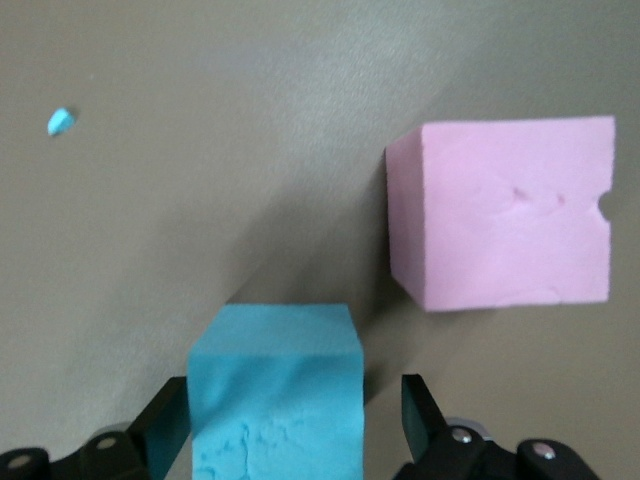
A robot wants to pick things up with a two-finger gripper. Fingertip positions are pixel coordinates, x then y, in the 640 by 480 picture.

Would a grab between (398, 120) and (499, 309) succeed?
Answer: Yes

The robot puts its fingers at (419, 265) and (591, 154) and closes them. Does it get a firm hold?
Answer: No

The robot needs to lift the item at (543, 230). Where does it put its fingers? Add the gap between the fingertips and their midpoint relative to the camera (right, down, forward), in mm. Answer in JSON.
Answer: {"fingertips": [[469, 320], [480, 92]], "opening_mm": 89, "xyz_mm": [60, -12, 151]}

